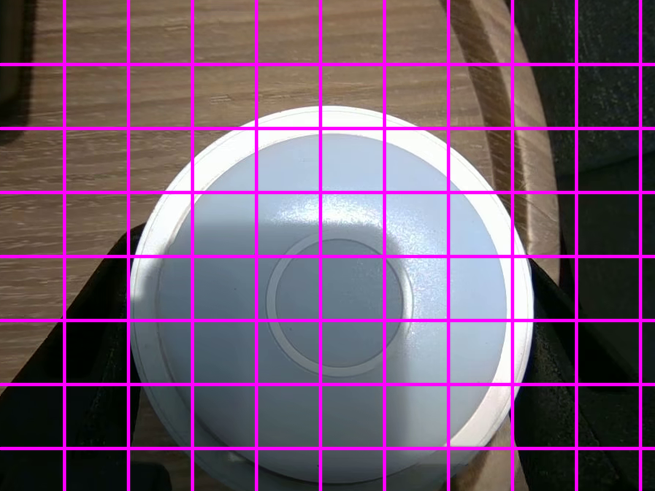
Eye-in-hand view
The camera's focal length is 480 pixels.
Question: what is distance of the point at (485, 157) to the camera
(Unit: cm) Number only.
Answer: 16.2

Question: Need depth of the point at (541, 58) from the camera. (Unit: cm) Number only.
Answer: 48.6

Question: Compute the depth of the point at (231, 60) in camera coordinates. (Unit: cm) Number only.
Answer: 16.1

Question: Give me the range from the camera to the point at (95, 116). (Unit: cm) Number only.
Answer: 15.2

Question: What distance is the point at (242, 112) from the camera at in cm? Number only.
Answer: 15.9

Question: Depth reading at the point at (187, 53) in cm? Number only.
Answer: 15.8

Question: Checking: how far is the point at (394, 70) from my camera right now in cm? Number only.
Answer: 16.7

